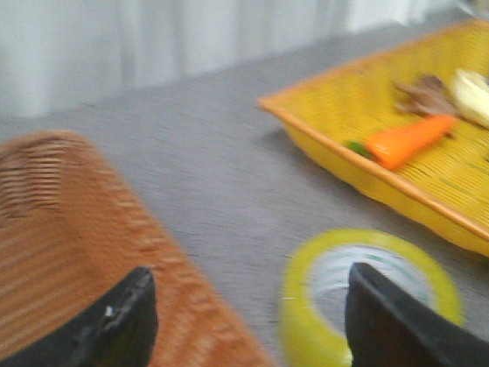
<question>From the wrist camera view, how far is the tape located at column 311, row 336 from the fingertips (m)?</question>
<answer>0.15 metres</answer>
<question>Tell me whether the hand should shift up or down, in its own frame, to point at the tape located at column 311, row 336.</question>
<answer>down</answer>
